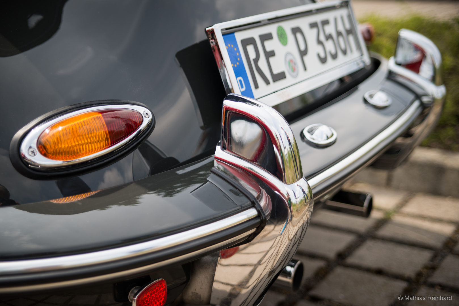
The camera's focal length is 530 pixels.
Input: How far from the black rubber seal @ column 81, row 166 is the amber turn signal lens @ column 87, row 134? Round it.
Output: 4 centimeters
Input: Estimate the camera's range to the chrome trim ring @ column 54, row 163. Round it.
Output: 60 centimeters
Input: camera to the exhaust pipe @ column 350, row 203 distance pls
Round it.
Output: 95 centimeters
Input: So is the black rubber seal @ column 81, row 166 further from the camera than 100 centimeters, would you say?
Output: No
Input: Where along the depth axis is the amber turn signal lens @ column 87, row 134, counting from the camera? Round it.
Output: 61 centimeters
